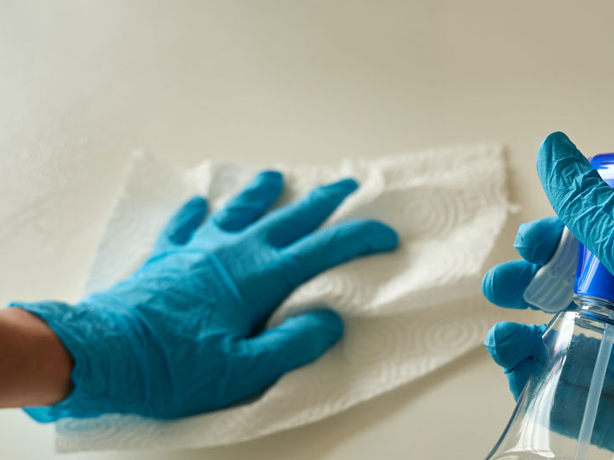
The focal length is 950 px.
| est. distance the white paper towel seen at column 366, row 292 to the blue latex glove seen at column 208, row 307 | 3.4 in |
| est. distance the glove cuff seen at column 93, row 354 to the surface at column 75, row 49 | 12.0 in |
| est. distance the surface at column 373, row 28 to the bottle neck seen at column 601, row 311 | 14.8 in |
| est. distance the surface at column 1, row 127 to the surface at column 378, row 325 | 12.0 in |
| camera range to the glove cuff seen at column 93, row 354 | 18.4 in |
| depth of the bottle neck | 14.1 in |
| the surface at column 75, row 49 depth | 27.0 in |
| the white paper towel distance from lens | 21.0 in |
